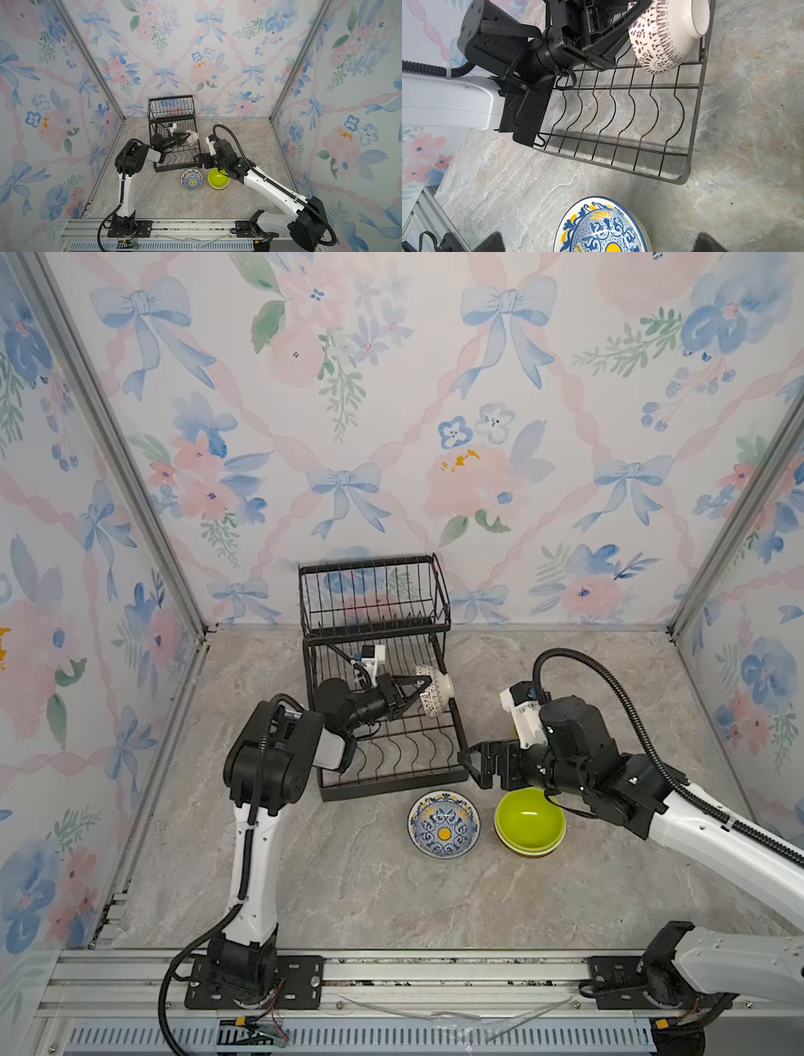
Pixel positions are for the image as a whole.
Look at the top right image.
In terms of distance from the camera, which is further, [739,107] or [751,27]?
[751,27]

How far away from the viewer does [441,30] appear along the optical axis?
0.535 m

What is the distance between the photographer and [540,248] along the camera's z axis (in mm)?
347

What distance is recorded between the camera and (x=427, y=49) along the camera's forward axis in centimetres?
52.6

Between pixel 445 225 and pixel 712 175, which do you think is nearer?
pixel 712 175

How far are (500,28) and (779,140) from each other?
35.3 cm

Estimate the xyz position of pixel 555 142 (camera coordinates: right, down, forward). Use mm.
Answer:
(-98, 32, 405)

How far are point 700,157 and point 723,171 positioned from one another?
3.1cm

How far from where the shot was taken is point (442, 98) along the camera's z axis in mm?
236

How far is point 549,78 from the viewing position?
0.310m

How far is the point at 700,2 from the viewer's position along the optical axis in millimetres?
231

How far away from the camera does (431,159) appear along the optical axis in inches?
23.35

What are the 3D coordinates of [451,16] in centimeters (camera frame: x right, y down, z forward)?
(-40.9, -27.4, 54.2)

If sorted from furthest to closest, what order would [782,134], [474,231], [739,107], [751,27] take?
[474,231] > [751,27] > [739,107] > [782,134]

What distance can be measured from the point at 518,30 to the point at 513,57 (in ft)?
0.112

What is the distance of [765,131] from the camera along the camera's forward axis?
0.251 metres

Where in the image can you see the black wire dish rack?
[696,111]

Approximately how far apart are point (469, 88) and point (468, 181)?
35.0 cm
